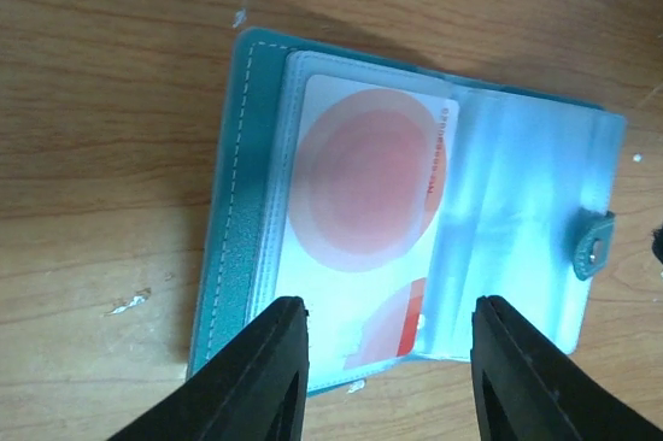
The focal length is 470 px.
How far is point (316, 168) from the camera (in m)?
0.12
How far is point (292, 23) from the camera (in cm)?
13.5
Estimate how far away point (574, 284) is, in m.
0.17
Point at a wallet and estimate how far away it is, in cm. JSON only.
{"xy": [389, 193], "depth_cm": 13.7}
